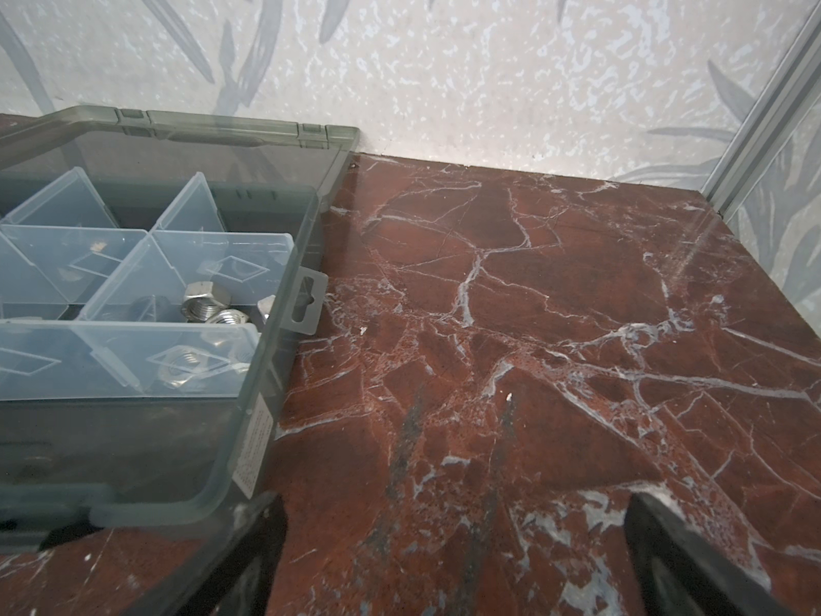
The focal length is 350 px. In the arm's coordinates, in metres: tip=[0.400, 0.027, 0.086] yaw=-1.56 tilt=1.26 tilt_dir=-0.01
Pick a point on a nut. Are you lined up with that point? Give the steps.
Nut: pixel (205, 296)
Spot straight below the gripper: (432, 573)
Gap right in the image ~ -0.138 m
Gap up in the image ~ 0.118 m
Image right, in the arm's axes = (cos(yaw), sin(yaw)) = (cos(-1.56), sin(-1.56)) = (0.011, -1.000)
Image up, in the arm's axes = (-sin(yaw), cos(yaw)) = (1.000, 0.011)
Move = gap right * image right + gap up * image up = -0.138 * (0.011, -1.000) + 0.118 * (1.000, 0.011) = (0.116, 0.139) m
Target = tip + move = (0.400, 0.027) + (0.116, 0.139) = (0.516, 0.166) m
Distance to move = sqrt(0.116**2 + 0.139**2) = 0.181 m
Lined up (within 0.02 m)? 0.181 >= 0.02, so no
